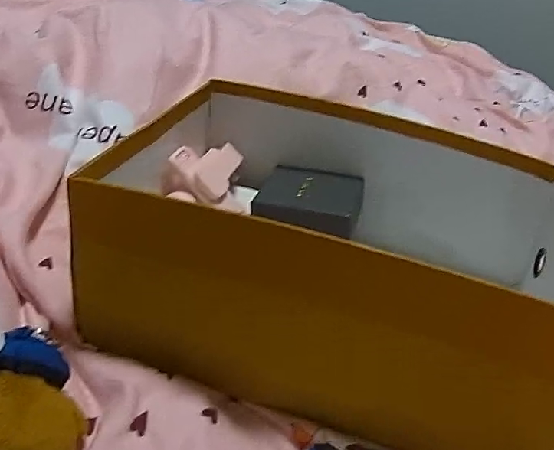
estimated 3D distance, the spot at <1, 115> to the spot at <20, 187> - 11.9 cm
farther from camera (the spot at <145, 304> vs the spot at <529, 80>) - the spot at <529, 80>
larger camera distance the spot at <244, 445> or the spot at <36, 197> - the spot at <36, 197>
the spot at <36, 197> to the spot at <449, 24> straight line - 195.5 cm
